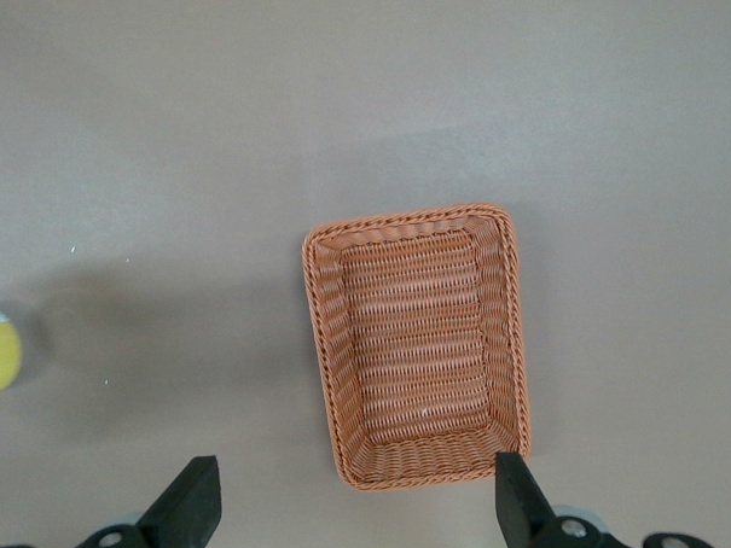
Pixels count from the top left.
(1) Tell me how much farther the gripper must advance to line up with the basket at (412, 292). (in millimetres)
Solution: The basket at (412, 292) is 437 millimetres ahead.
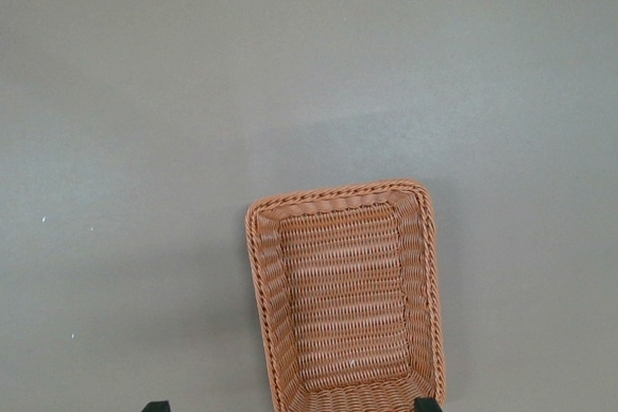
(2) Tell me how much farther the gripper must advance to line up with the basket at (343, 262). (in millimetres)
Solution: The basket at (343, 262) is 438 millimetres ahead.
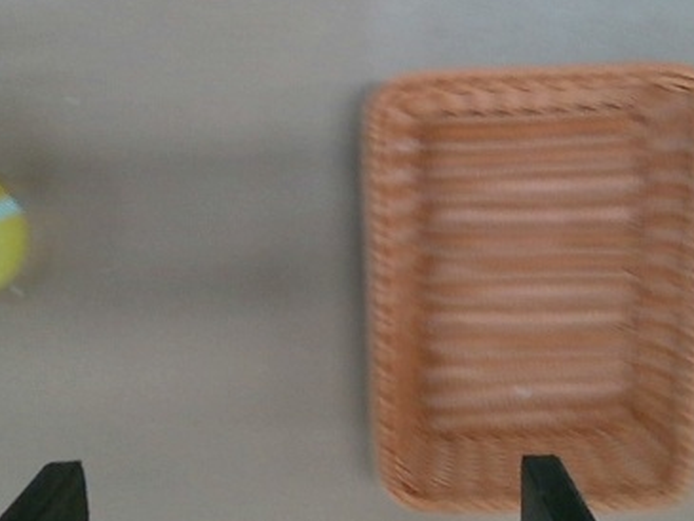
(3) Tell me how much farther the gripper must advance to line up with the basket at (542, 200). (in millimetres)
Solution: The basket at (542, 200) is 414 millimetres ahead.
